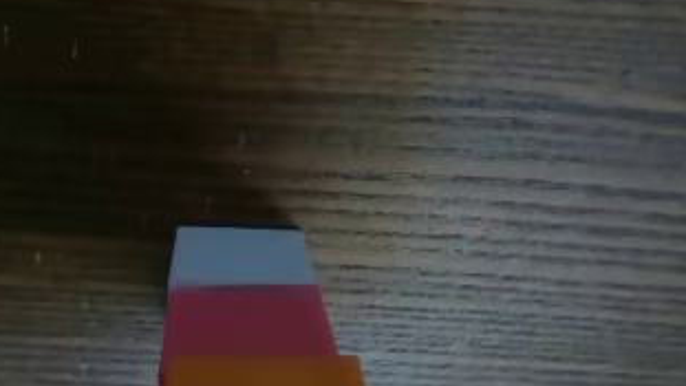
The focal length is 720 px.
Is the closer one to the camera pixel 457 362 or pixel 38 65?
pixel 38 65

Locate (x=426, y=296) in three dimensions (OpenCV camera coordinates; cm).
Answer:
(1.7, 2.2, 15.7)

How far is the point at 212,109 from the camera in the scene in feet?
0.453

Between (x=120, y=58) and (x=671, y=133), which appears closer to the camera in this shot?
(x=120, y=58)

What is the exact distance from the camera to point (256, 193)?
0.144 m

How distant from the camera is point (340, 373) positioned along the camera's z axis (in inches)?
3.60

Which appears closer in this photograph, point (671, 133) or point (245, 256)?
point (245, 256)

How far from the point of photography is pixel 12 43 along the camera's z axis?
0.420 feet

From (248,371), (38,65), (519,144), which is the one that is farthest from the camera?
(519,144)

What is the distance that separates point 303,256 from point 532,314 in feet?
0.189

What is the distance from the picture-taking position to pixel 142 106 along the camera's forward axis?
13.5cm

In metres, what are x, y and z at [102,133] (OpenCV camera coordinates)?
(-0.047, -0.012, 0.136)

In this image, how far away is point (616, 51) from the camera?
149mm

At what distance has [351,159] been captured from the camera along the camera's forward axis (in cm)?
14.6

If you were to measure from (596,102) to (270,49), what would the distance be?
0.220 feet

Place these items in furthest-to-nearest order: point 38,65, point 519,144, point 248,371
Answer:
point 519,144
point 38,65
point 248,371

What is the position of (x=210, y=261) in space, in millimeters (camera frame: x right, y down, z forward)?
(-24, 13, 129)

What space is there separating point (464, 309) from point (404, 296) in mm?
14

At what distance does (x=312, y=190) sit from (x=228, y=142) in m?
0.020

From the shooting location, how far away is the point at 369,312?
0.512 feet

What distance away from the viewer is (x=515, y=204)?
0.154m
